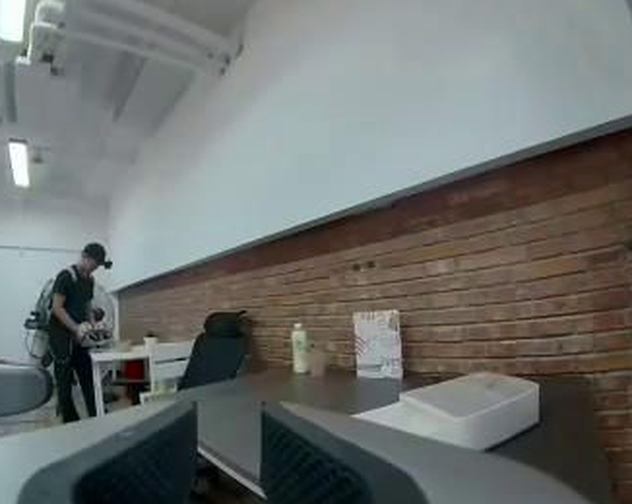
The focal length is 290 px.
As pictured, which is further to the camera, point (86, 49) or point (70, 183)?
point (70, 183)

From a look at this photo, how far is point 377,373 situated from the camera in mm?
1121

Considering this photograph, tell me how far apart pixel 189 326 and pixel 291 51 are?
223.9 cm

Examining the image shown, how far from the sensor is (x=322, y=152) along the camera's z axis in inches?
51.78

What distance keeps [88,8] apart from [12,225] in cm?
421.7

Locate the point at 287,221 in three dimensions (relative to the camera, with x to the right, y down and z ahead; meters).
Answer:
(-0.134, -0.148, 1.441)

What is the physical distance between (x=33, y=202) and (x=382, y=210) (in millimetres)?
5444

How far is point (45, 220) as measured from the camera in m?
3.58

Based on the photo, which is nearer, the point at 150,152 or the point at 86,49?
the point at 86,49

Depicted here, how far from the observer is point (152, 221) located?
109.42 inches

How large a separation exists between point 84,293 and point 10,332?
2.83 m

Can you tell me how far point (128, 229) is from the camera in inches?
135.48

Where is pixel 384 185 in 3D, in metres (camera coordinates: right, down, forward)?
(0.260, -0.247, 1.115)

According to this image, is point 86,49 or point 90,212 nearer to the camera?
point 86,49

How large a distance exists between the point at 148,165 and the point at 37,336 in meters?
2.33

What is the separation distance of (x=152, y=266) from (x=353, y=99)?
2.50 meters

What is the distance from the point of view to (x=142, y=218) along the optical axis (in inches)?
118.74

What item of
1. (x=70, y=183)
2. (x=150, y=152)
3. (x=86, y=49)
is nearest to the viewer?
(x=86, y=49)

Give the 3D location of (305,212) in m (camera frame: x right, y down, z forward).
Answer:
(-0.046, -0.183, 1.366)

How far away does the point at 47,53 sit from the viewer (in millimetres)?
1306

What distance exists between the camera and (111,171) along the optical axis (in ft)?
12.00

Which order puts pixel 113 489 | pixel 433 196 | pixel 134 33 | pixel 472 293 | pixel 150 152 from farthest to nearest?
pixel 150 152 → pixel 134 33 → pixel 433 196 → pixel 472 293 → pixel 113 489

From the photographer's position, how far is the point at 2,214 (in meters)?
3.06
